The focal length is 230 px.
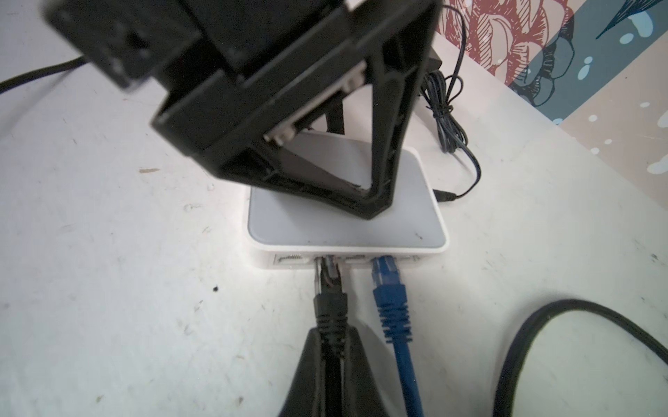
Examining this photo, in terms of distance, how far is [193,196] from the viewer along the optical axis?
11.7 cm

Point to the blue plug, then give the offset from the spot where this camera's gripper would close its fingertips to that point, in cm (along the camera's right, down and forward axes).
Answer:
(388, 281), offset (2.6, -1.7, 1.3)

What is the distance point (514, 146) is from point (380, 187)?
0.763 feet

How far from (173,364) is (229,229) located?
0.052m

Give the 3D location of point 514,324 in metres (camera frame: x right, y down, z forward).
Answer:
(0.105, 0.065, 0.135)

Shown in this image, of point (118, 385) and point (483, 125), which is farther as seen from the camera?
point (483, 125)

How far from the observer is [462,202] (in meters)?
0.174

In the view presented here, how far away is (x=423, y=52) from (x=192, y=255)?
0.111 m

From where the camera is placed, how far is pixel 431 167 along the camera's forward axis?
0.608ft

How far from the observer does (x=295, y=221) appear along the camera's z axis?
0.333 ft

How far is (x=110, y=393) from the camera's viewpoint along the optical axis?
7.6 centimetres

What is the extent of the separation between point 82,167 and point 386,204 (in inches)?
5.63

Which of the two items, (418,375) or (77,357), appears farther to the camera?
(418,375)

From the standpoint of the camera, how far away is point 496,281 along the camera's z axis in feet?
0.481

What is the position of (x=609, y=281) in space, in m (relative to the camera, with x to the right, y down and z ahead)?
(0.212, 0.055, 0.179)

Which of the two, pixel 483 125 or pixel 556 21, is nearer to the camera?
pixel 483 125

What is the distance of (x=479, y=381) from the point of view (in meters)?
0.113

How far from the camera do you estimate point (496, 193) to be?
19.4cm
